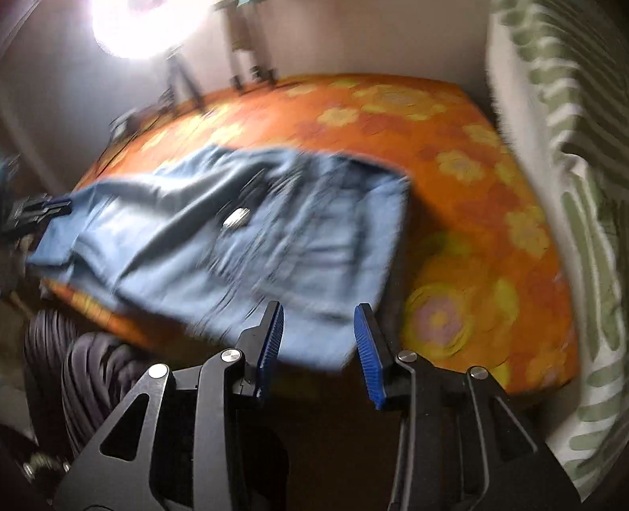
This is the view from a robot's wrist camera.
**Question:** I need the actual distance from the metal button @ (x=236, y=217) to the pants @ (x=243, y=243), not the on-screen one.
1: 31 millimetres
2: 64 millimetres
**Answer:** 1

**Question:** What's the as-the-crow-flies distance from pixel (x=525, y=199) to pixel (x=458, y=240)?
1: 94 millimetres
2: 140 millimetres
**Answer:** 2

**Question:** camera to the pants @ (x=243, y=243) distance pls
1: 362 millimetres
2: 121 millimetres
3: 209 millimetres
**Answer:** 3

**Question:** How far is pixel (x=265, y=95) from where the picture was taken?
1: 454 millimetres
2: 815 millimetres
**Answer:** 1

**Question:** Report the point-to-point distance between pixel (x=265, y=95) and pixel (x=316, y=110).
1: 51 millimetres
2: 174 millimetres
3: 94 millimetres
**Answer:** 2

